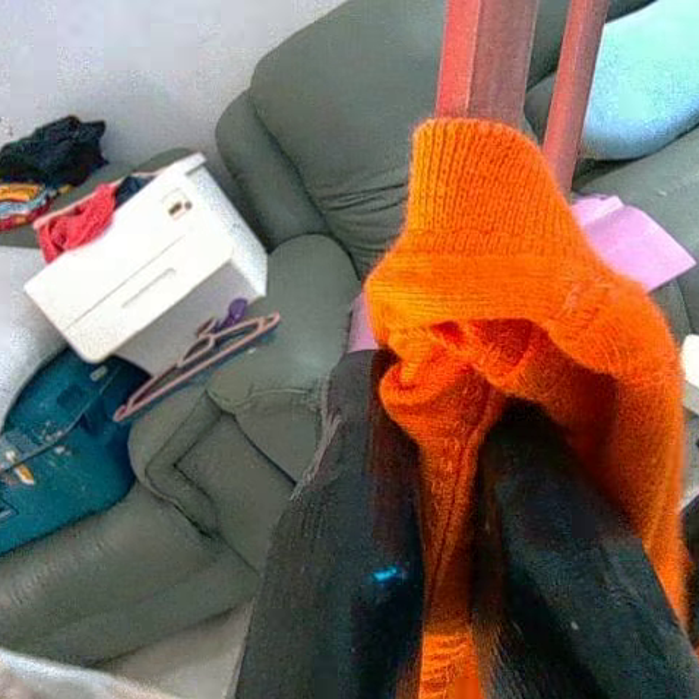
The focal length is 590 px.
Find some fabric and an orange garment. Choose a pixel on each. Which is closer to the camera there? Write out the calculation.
Fabric: at (81, 223), depth ~ 106.8 cm
Orange garment: at (493, 300), depth ~ 6.1 cm
Comparison: 6.1 < 106.8
Answer: orange garment
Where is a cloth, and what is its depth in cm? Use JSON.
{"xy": [679, 59], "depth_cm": 104.3}
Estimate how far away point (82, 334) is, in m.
1.116
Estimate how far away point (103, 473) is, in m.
1.118
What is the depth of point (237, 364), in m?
1.040
